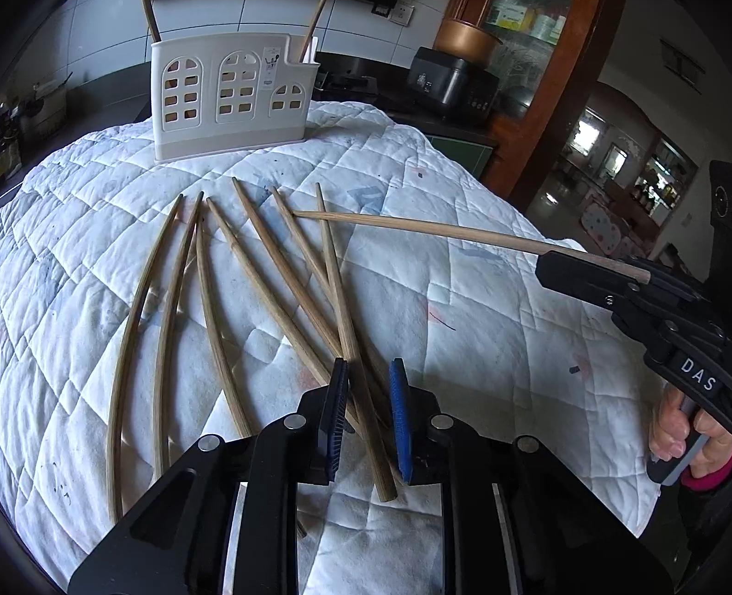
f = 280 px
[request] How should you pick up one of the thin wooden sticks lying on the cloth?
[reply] Grip it gently near the middle
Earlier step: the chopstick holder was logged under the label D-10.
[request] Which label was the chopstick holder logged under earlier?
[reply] The chopstick holder was logged under the label D-10.
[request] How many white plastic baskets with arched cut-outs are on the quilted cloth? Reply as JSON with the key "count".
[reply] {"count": 1}
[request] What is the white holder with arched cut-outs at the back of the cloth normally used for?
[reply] It is normally used for holding and draining utensils such as chopsticks.
[request] between the white diamond-quilted cloth seen at x=482, y=320 and the point at x=318, y=65 which is further from camera
[reply] My answer is the point at x=318, y=65.
